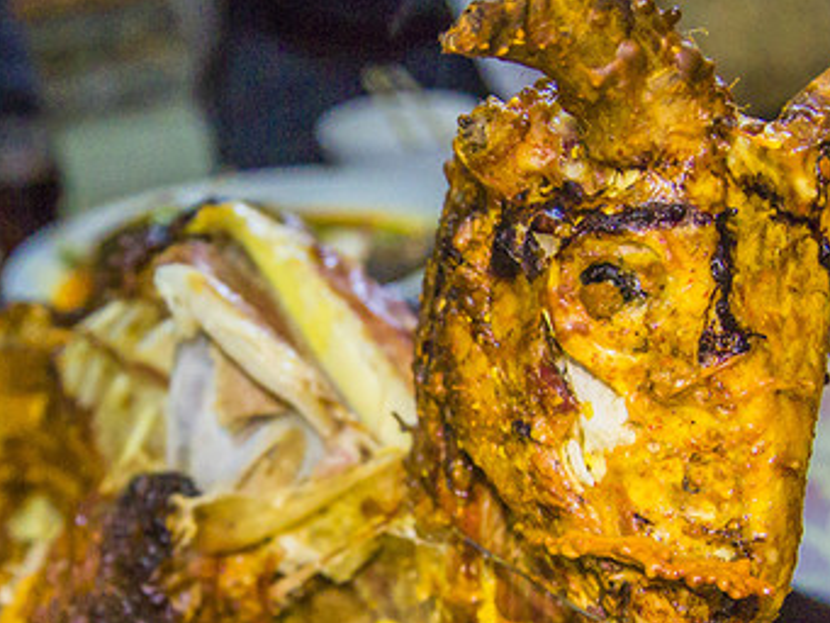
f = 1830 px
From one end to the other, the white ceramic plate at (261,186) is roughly 26.6 centimetres.
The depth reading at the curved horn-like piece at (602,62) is 51.4 centimetres.
